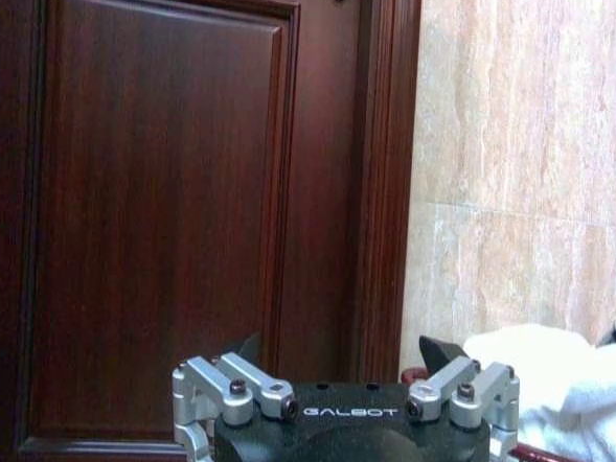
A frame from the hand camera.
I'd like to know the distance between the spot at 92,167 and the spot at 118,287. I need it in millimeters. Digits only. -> 163
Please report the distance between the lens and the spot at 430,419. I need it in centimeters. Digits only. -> 12.4
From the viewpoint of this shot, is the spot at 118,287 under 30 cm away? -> no
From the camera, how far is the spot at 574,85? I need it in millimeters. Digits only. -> 581
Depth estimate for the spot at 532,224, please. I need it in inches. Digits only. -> 22.6
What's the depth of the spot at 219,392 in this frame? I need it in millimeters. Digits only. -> 141
